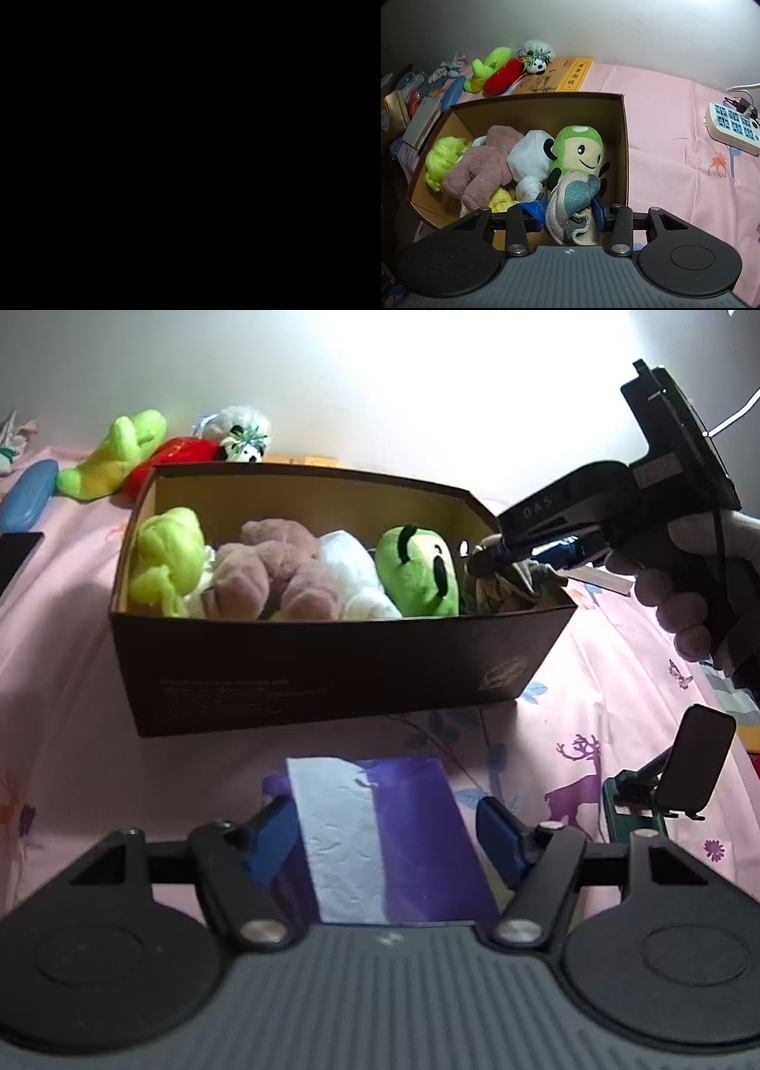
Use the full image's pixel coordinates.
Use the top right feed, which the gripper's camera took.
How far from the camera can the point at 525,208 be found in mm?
97

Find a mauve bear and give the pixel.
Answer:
(483, 171)

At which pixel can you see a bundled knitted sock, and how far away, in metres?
(573, 204), 0.111 metres

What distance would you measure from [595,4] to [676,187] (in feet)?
1.476

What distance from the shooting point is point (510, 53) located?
20.41 inches

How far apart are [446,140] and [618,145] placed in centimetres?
28.4

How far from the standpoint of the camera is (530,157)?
0.255 meters

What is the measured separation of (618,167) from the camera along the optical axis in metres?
0.252

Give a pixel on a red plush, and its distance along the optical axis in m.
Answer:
[501,77], 0.438 m

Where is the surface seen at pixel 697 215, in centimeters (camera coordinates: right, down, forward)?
(20.4, 9.8, 21.5)

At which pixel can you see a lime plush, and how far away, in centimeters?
(489, 67), 46.1 centimeters

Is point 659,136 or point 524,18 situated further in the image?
point 524,18

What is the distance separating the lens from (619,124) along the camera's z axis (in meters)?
0.242

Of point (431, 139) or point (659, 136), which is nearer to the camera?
point (431, 139)

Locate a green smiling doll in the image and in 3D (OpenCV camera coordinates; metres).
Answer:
[582, 152], at (0.017, -0.003, 0.235)

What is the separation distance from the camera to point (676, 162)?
27.4 cm

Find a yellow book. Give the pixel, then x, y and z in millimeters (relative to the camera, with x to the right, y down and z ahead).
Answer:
(576,75), at (17, -206, 429)

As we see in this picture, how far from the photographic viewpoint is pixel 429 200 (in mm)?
234

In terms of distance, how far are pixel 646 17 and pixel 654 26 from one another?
30mm

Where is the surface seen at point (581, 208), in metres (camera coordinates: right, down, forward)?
(0.007, 0.036, 0.112)

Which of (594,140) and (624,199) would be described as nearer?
(624,199)

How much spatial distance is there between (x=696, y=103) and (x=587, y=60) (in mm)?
321

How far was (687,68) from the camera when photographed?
1.199 ft
